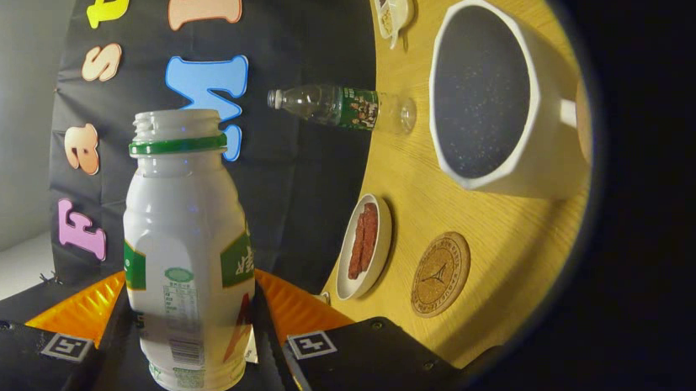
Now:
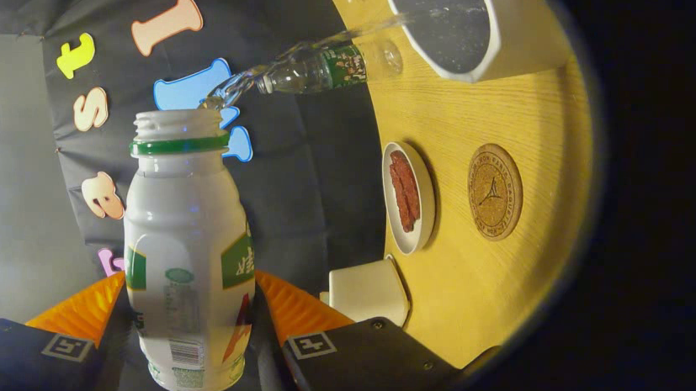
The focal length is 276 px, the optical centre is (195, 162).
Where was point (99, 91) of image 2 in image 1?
[116, 48]
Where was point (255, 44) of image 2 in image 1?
[281, 53]
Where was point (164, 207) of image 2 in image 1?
moved
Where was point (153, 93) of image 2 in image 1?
[167, 67]
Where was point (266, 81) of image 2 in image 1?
[277, 95]
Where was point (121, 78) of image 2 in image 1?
[142, 42]
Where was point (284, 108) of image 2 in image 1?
[284, 123]
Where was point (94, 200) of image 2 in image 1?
[73, 149]
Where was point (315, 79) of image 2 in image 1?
[324, 111]
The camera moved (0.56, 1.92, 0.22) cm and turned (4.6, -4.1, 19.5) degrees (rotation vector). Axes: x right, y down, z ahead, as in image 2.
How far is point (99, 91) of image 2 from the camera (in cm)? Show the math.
Match in image 1: (116, 48)
Lens distortion: too large to triangulate
Estimated depth ~ 102.6 cm
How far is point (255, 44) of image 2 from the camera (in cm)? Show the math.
Match in image 1: (281, 53)
Lens distortion: too large to triangulate
Estimated depth ~ 72.1 cm
